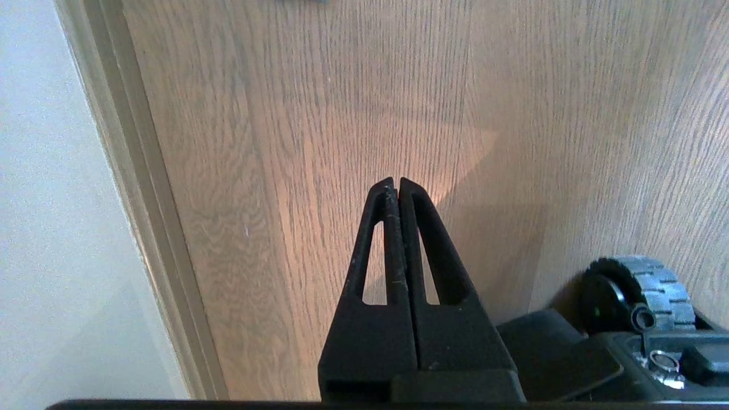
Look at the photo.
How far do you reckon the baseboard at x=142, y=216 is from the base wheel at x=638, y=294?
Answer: ~22.7 in
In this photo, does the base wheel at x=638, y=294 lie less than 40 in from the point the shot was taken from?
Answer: yes
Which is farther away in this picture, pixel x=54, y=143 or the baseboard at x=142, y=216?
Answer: the baseboard at x=142, y=216
